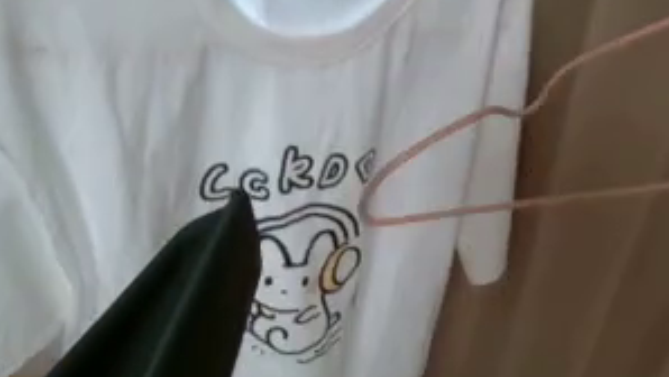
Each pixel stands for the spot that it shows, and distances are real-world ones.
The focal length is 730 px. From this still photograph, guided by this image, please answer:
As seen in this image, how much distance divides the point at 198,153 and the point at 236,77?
6.7 centimetres

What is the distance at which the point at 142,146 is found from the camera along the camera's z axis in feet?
1.761

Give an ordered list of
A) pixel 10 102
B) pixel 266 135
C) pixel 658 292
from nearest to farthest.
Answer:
pixel 10 102
pixel 266 135
pixel 658 292

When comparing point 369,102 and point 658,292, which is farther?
point 658,292

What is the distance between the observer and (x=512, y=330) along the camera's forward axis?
86.4 centimetres

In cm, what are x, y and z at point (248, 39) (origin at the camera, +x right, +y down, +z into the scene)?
(-5.6, -10.1, 53.3)

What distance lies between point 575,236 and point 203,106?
1.383 feet

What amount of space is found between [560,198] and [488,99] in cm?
14.9

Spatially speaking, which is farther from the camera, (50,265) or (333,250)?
(333,250)

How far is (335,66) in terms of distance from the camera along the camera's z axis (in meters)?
0.576

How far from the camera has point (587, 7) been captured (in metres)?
0.621

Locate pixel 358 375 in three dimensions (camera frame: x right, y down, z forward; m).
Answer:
(0.028, 0.209, 0.807)

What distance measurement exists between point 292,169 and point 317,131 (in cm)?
4.1

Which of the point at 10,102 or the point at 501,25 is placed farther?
the point at 501,25

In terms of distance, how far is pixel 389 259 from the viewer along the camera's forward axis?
0.736 m

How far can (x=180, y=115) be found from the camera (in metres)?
0.543

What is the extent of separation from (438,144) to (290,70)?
0.583 feet

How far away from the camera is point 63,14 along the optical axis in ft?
1.551

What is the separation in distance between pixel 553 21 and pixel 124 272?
1.366 ft

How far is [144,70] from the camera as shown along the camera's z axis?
0.509 meters

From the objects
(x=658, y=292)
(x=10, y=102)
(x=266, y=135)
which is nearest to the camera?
(x=10, y=102)

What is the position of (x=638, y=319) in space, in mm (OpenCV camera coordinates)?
(356, 153, 800)

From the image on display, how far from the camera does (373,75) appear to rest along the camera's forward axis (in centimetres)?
59.8
